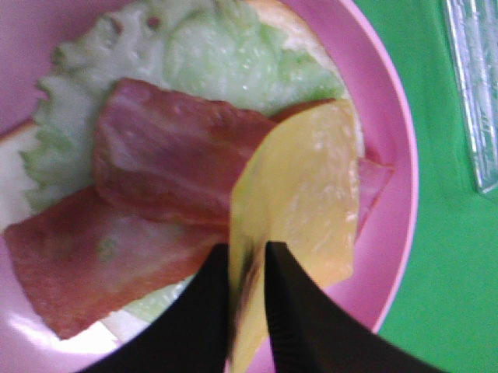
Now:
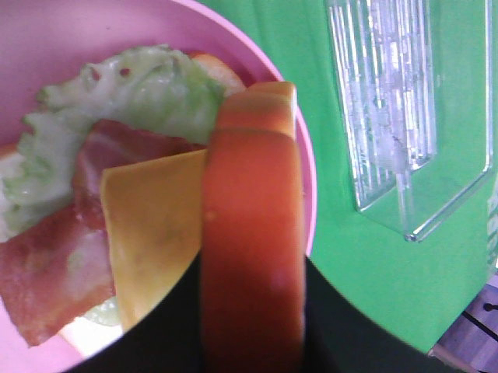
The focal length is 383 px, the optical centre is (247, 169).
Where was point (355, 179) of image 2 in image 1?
[474, 152]
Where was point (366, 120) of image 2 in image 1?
[488, 72]
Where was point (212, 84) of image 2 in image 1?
[268, 32]
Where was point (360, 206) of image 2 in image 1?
[482, 186]
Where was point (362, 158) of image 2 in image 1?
[485, 124]
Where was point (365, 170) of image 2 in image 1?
[488, 140]
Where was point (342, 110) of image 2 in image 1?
[455, 61]
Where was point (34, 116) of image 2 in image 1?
[49, 79]
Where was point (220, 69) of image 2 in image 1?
[278, 12]
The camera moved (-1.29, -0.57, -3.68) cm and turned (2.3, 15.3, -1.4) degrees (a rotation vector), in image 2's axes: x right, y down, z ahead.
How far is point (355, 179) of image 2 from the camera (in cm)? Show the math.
Same point in image 1: (474, 152)
Lens distortion: small
Corrected for the turn = (474, 152) rotated by (-2.3, -15.3, 1.4) degrees = (352, 172)
Shift in y = 172 - 179 = -7 px, too small to triangulate
Depth: about 29.4 cm
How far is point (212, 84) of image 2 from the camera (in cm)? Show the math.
Same point in image 1: (268, 32)
Lens distortion: small
Corrected for the turn = (268, 32) rotated by (-2.3, -15.3, 1.4) degrees = (168, 46)
Shift in x = 168 - 212 = -44 px
Pixels from centre = 168 - 247 = -79 px
Depth = (focal length * move right - pixels from centre * move ahead) / shift = (383 * (-1.29) - (-79) * (-3.68)) / (-44) = (-494.07 - 290.72) / (-44) = -784.79 / (-44) = 17.8 cm
